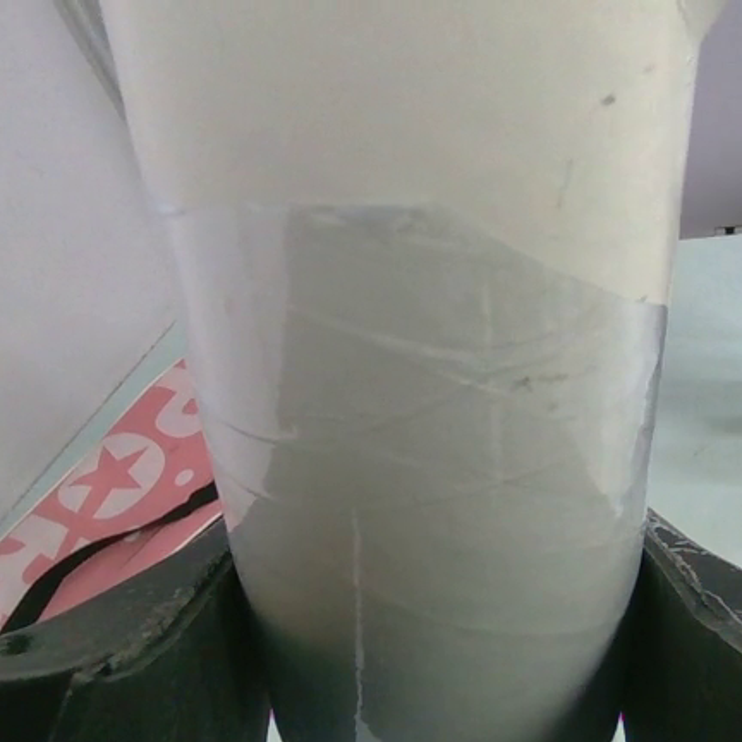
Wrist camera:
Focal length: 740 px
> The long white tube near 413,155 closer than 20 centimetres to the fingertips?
yes
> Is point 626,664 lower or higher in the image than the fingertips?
lower
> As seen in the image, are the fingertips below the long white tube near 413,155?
yes
